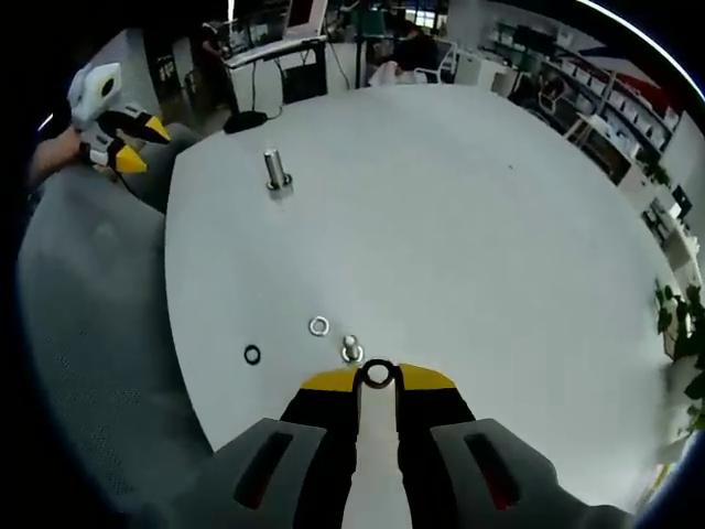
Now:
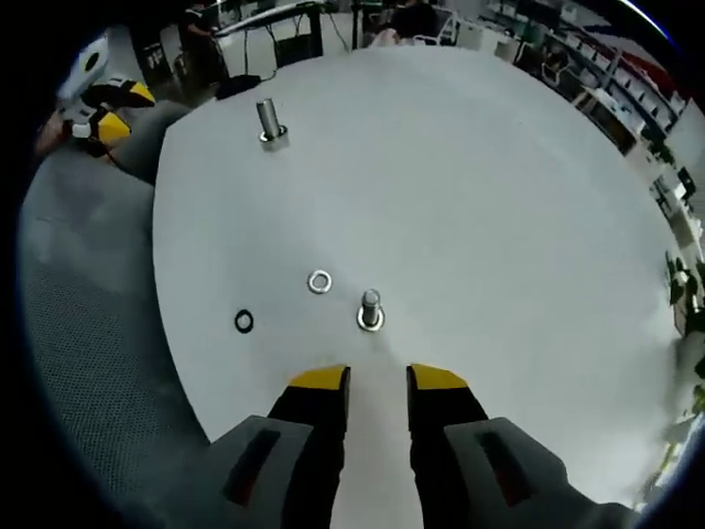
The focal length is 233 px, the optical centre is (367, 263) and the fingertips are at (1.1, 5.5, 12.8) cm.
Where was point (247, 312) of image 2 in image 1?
[255, 347]
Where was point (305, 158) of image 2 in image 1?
[309, 206]
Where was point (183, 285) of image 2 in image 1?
[195, 318]
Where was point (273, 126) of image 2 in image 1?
[279, 176]
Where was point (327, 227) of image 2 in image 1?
[327, 277]
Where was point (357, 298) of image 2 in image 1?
[340, 341]
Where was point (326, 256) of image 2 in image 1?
[326, 301]
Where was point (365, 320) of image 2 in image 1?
[348, 355]
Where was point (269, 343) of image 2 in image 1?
[273, 374]
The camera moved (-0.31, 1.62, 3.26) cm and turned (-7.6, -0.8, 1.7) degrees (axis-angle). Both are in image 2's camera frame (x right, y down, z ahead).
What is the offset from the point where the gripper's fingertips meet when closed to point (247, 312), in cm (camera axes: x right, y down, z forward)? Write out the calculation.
Match in image 1: (255, 347)
Lens distortion: too large to triangulate
Depth by eye: about 16.9 cm
Right of the camera: about -9.8 cm
Down from the camera: about 4.0 cm
Offset = (right, down, depth) - fingertips = (-9.8, 4.0, 16.9) - (1.1, 5.5, 12.8) = (-10.9, -1.5, 4.1) cm
Would the fingertips close on that exact spot? no
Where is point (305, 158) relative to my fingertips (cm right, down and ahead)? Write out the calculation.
Match in image 1: (309, 206)
Lens distortion: too large to triangulate
Depth by eye: about 24.0 cm
Right of the camera: about -7.1 cm
Down from the camera: about -12.0 cm
Offset = (right, down, depth) - fingertips = (-7.1, -12.0, 24.0) - (1.1, 5.5, 12.8) = (-8.2, -17.5, 11.2) cm
Would the fingertips close on that exact spot? no
